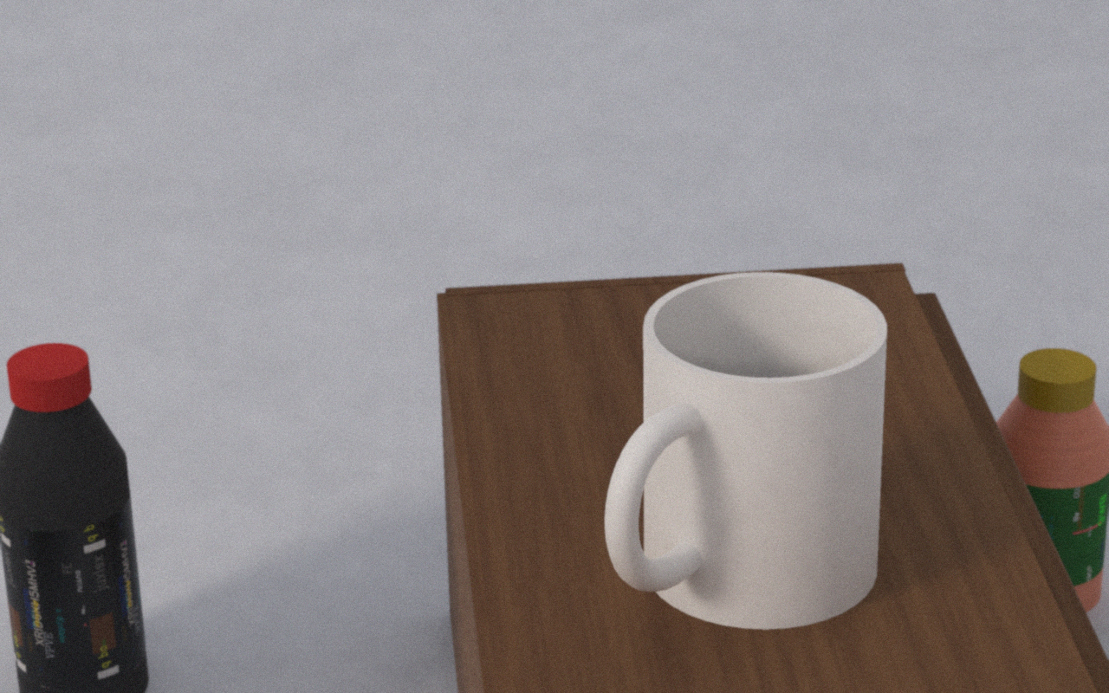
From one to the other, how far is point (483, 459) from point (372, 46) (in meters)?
0.780

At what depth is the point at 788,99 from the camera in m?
1.626

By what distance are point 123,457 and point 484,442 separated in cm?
16.1

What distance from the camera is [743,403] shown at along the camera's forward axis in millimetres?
835

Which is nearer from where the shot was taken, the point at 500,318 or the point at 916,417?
the point at 916,417

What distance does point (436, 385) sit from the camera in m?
1.323

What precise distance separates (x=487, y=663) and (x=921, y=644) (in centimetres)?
13.2

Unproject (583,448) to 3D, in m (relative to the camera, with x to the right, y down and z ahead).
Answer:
(0.010, 0.035, 0.973)

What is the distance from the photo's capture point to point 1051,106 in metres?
1.610

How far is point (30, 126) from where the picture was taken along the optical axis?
5.280ft

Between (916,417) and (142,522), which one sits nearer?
(916,417)

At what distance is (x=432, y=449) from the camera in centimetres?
127.0

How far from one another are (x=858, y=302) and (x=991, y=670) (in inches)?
4.75

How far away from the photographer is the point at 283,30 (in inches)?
68.39

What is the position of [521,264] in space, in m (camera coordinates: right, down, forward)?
(-0.017, -0.042, 1.438)

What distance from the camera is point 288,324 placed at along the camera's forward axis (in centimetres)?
138.3
